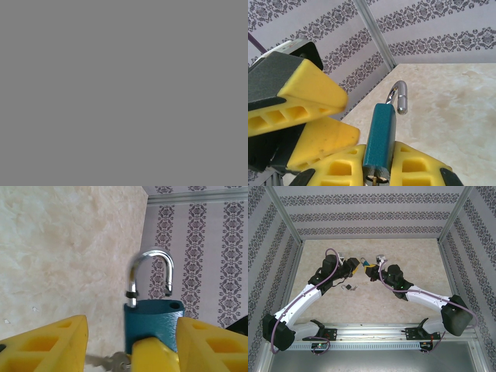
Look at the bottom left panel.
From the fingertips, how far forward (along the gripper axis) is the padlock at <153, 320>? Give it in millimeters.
roughly 18 millimeters

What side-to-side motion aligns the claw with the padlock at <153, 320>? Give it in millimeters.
right by 13 millimeters

